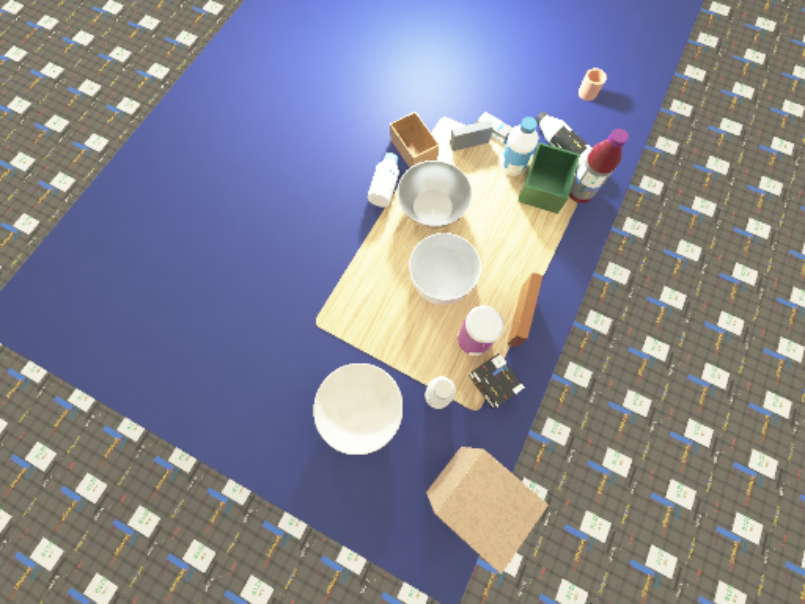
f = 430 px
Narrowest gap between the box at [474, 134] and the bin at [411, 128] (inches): 1.5 in
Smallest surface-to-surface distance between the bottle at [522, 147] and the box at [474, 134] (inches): 1.9 in
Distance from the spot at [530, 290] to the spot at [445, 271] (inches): 7.0 in
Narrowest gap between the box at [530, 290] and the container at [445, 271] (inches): 3.6 in
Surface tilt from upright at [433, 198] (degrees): 89 degrees
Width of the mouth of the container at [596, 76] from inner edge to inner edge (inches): 1.5 in
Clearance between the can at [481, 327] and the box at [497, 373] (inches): 0.7 in
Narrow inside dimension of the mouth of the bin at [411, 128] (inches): 2.4 in
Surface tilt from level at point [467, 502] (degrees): 0 degrees
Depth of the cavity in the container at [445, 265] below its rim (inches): 2.0 in
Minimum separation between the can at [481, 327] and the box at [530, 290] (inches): 1.2 in
